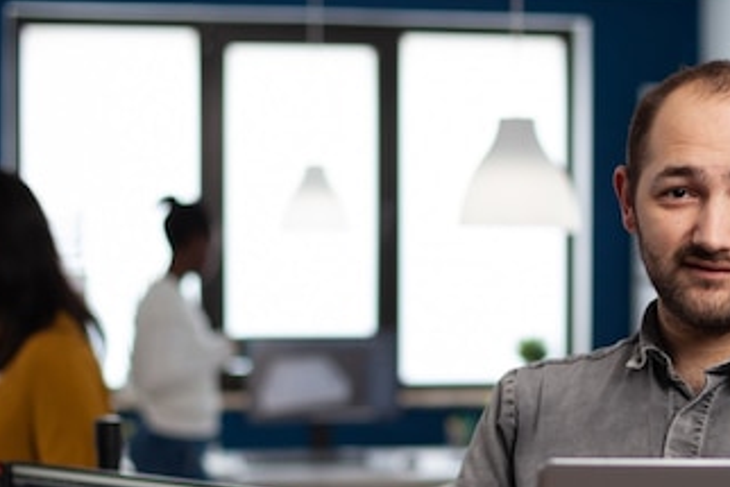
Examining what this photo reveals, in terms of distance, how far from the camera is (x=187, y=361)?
6029mm

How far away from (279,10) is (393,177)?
2.70ft

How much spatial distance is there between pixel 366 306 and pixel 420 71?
1.01 meters

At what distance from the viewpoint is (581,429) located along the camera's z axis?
67.3 inches

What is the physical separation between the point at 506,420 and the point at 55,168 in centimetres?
598

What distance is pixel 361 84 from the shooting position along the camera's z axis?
7666 millimetres

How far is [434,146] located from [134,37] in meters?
1.30

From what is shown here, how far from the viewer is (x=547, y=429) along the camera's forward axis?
1723mm

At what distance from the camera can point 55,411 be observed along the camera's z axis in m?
3.04

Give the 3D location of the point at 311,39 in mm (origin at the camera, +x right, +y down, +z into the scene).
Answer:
(-216, -834, 7600)

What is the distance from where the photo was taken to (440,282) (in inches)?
304

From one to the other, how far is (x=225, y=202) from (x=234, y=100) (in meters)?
0.42

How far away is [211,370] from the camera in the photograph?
240 inches

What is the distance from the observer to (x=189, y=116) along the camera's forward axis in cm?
759

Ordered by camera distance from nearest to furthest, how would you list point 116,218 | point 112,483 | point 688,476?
point 688,476 < point 112,483 < point 116,218

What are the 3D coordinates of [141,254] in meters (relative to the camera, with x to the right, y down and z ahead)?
(-0.91, 0.05, 7.56)

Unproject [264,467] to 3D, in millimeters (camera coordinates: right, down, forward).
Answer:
(-356, 791, 6479)

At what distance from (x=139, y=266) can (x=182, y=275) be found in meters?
1.64

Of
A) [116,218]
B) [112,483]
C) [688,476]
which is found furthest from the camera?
[116,218]

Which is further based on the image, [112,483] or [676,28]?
[676,28]

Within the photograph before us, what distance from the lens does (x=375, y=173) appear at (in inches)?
302

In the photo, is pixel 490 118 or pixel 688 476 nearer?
pixel 688 476

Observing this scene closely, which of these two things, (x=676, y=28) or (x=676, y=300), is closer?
(x=676, y=300)
